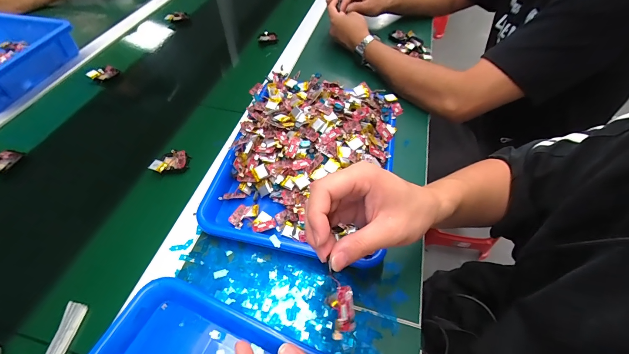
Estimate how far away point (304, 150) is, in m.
0.416
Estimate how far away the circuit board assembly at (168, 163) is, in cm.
46.2
